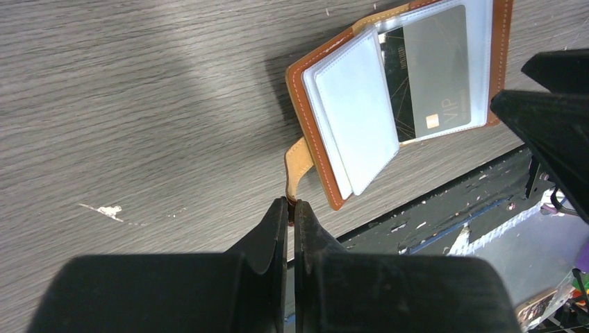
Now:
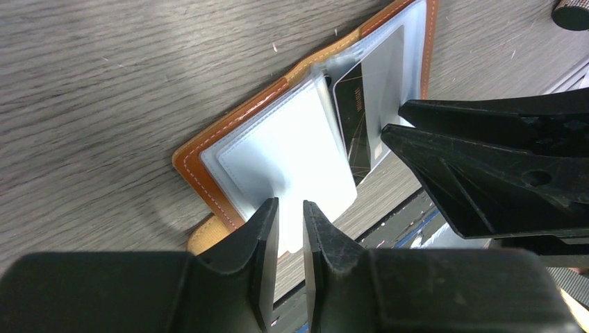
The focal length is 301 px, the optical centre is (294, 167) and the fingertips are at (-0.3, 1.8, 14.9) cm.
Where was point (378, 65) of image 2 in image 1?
[421, 35]
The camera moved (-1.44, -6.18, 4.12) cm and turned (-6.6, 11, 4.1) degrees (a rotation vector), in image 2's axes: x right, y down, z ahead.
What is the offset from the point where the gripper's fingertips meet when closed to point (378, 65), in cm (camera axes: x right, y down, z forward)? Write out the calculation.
Match in image 1: (421, 35)
Lens distortion: small
With the camera's turn undone = (421, 35) rotated by (6.6, -11, -4.1) degrees = (352, -6)
Parallax in y = -6 − 65 = -71 px
Pixels from centre = -6 − 167 = -173 px
Depth = (focal length × move down − pixels from centre × move ahead) ÷ parallax = (301 × (-6.18) − (-173) × 4.12) ÷ (-71) = (-1860.18 − (-712.76)) ÷ (-71) = -1147.42 ÷ (-71) = 16.2 cm
Right of the camera = (x − centre x) × depth ÷ focal length = (378 − 294) × 16.2 ÷ 301 = 4.5 cm
Down from the camera = (y − centre y) × depth ÷ focal length = (65 − 167) × 16.2 ÷ 301 = -5.5 cm
Offset = (right, down, depth) − fingertips = (4.5, -5.5, 16.2) − (-0.3, 1.8, 14.9) = (4.8, -7.3, 1.3) cm
Is that point where the fingertips would close? no
